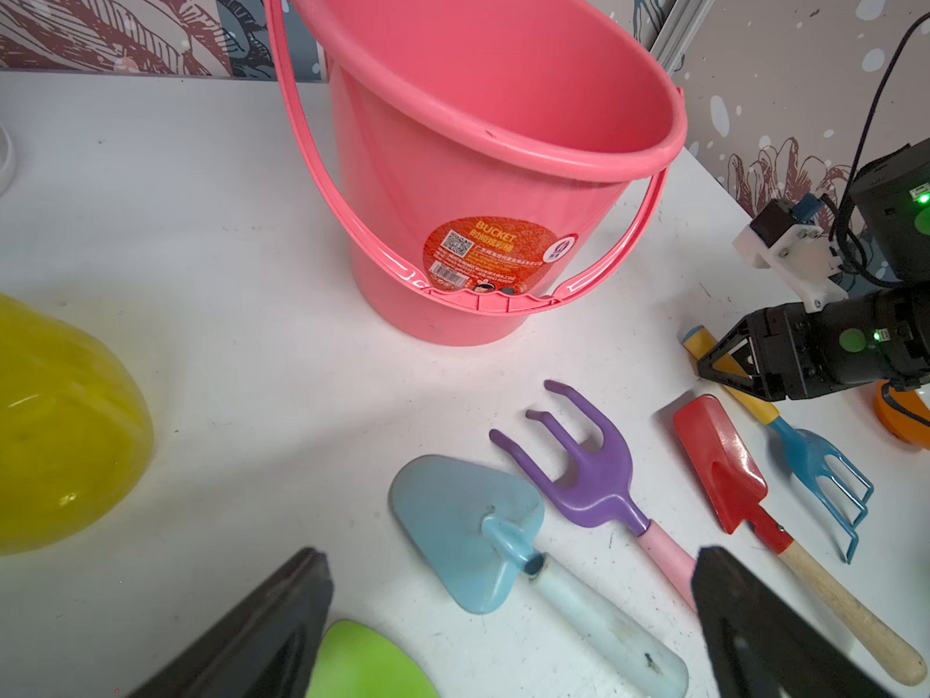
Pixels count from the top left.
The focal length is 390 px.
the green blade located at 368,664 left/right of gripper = left
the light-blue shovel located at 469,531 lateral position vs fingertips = 2.5 cm to the left
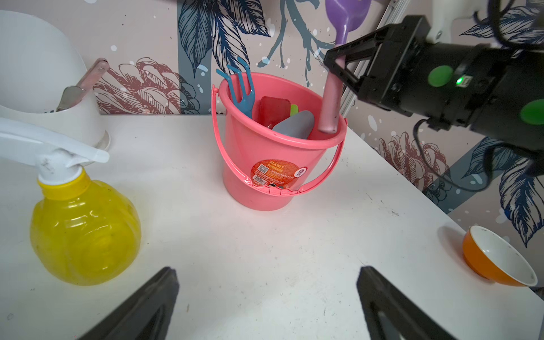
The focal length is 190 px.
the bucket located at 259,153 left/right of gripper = left
